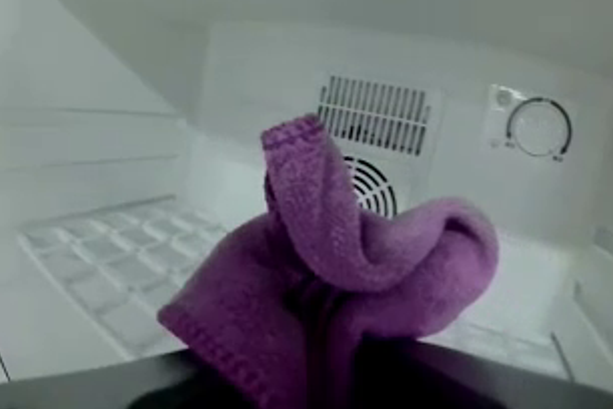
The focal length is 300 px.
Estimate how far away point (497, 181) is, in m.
0.184
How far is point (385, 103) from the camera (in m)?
0.213
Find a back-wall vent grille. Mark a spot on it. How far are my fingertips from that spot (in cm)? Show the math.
Where the fingertips would meet: pixel (306, 327), depth ≈ 10.7 cm
Back-wall vent grille: pixel (361, 113), depth ≈ 22.1 cm
Forward = object depth - fingertip depth = 22.1 - 10.7 = 11.4 cm
Right of the fingertips ≈ 3.4 cm
Down from the fingertips ≈ -10.7 cm
Distance = √(forward² + right² + down²) = √(11.4² + 3.4² + (-10.7)²) = 16.0 cm
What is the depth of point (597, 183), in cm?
15.8
